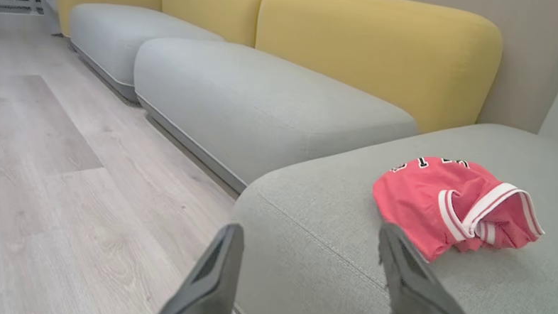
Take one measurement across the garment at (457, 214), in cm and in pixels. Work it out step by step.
True size ≈ 12.4 cm
Endpoints: (450, 159), (463, 251)
Size in the image = √((463 - 450)² + (251 - 159)²) = 93 px
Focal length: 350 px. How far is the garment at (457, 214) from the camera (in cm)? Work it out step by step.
Distance from the camera = focal length · true size / size in the image = 350 · 12.4 / 93 = 46.7 cm
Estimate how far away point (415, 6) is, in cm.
123.4
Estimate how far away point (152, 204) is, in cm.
104.4
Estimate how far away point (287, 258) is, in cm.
50.3
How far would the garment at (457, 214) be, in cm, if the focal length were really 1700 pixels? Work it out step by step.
Distance from the camera = focal length · true size / size in the image = 1700 · 12.4 / 93 = 226.7 cm
